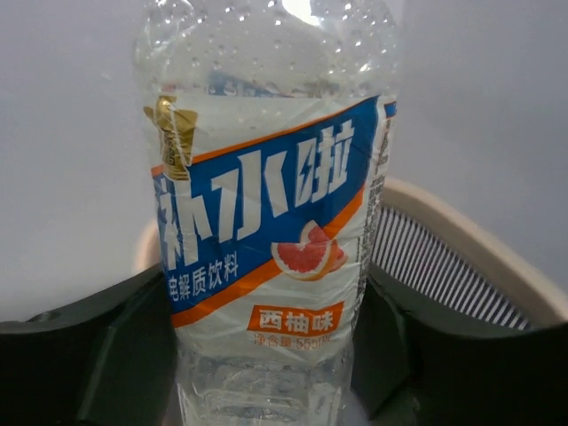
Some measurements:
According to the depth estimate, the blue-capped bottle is 8 cm from the camera.
